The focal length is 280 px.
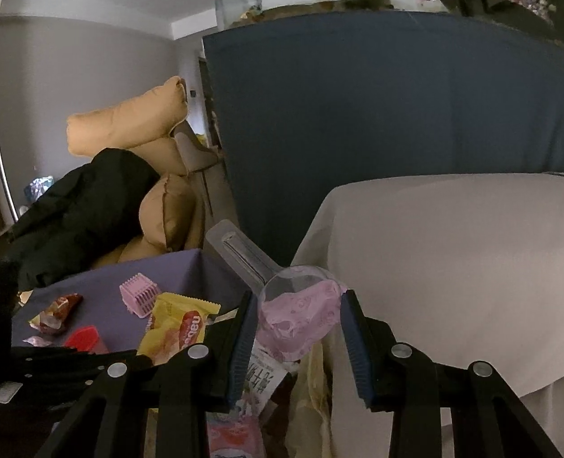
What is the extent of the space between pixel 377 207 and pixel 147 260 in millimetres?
491

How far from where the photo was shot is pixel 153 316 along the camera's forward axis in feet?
0.753

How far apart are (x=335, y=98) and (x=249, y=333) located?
1.173ft

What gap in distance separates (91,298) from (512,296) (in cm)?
64.2

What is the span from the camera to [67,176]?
80.8cm

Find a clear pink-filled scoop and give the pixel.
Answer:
[298, 310]

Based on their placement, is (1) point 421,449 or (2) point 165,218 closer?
(1) point 421,449

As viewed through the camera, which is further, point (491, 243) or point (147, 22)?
point (147, 22)

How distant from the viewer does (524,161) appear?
34.2 cm

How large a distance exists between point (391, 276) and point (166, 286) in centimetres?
38.7

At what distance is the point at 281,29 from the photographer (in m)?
0.323

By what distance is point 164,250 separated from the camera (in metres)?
0.652

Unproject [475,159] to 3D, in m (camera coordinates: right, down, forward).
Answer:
(0.313, -0.115, 0.362)

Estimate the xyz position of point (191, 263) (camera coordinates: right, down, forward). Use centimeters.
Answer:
(-17.3, 6.5, 50.9)

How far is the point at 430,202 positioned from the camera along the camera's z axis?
0.248 meters

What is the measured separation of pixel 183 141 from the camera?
2001mm

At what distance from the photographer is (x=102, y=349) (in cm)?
29.2

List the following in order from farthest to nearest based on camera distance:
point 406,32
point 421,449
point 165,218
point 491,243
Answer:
point 165,218, point 406,32, point 491,243, point 421,449
